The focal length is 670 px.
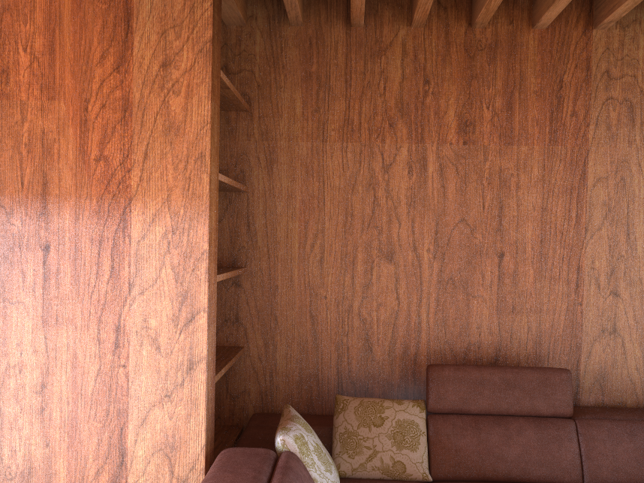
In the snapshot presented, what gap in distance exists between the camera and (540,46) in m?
3.09

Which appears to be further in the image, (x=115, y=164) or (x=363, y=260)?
(x=363, y=260)

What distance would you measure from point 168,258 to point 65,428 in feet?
2.33

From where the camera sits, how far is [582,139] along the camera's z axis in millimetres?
3084

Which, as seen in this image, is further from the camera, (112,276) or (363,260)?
(363,260)

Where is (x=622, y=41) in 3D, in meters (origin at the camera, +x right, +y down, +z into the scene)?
(1.38, -0.92, 3.07)

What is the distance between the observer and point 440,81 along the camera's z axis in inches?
123

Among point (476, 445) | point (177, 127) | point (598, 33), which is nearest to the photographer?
point (177, 127)

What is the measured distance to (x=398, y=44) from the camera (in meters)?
3.12

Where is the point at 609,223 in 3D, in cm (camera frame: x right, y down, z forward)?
(133, -8, 308)

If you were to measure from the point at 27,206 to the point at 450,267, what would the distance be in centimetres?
183

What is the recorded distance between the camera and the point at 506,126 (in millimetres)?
3100

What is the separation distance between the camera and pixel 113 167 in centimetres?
233

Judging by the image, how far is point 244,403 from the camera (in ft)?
10.4

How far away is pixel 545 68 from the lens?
309cm

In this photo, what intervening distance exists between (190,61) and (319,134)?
943mm

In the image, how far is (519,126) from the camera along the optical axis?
310cm

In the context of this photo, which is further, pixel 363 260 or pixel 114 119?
pixel 363 260

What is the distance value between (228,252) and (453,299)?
1.09 m

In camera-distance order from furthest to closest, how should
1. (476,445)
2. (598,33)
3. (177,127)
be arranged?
1. (598,33)
2. (476,445)
3. (177,127)

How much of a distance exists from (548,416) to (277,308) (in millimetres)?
1306

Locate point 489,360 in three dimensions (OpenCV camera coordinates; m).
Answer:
(0.79, 0.56, 3.11)

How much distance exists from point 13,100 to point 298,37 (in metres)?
1.33
